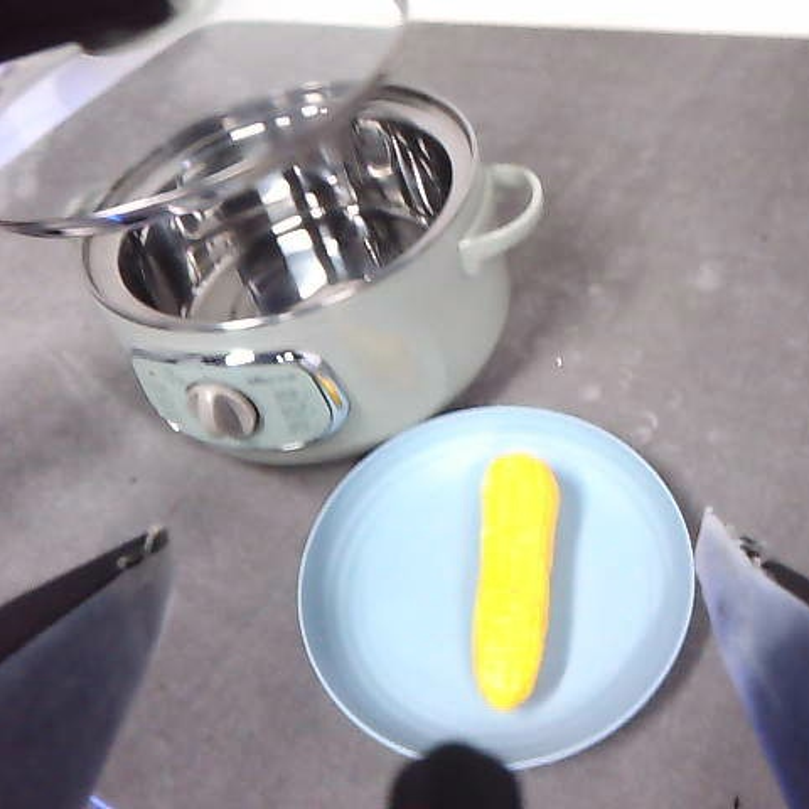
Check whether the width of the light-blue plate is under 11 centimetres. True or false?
False
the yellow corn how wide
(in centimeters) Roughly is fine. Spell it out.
Three centimetres
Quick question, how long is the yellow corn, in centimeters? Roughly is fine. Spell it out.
Thirteen centimetres
